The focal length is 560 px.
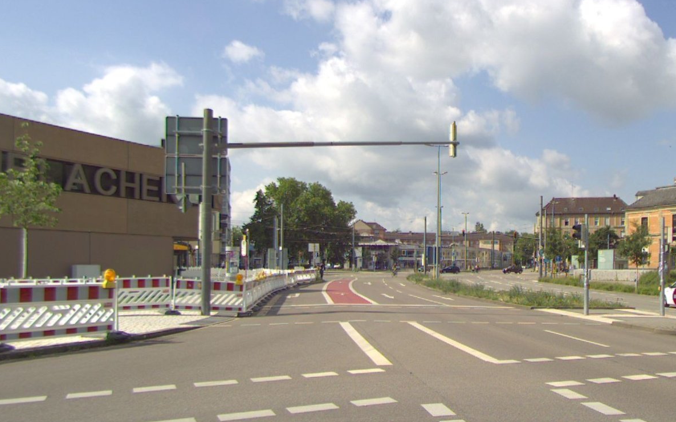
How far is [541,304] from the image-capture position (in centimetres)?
2177

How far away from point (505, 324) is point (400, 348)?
5338 mm

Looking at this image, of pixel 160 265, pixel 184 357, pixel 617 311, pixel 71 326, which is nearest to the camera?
pixel 184 357

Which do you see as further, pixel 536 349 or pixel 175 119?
pixel 175 119

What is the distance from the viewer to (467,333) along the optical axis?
11740 mm

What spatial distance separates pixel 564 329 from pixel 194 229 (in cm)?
2558

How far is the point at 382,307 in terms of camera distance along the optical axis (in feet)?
62.0

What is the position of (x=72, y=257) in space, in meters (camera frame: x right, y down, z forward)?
(-12.48, 2.18, 28.53)

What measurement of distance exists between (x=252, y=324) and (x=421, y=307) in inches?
290

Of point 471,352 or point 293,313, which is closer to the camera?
point 471,352

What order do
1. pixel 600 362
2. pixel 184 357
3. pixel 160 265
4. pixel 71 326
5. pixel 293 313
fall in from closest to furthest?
1. pixel 600 362
2. pixel 184 357
3. pixel 71 326
4. pixel 293 313
5. pixel 160 265

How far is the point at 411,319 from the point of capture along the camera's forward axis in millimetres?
14857

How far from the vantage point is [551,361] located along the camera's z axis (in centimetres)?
825

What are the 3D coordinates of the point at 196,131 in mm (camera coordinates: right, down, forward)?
(-4401, -2381, 18798)

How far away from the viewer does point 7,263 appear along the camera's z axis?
1033 inches

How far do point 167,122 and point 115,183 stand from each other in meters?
13.5

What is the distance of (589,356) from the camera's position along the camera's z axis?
344 inches

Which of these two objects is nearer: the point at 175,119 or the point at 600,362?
the point at 600,362

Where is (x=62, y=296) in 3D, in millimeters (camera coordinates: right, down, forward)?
(-5095, 1582, 11197)

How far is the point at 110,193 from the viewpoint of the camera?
3057 cm

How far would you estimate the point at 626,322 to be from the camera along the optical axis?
589 inches

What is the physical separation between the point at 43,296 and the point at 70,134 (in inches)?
793

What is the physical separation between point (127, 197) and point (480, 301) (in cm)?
1913
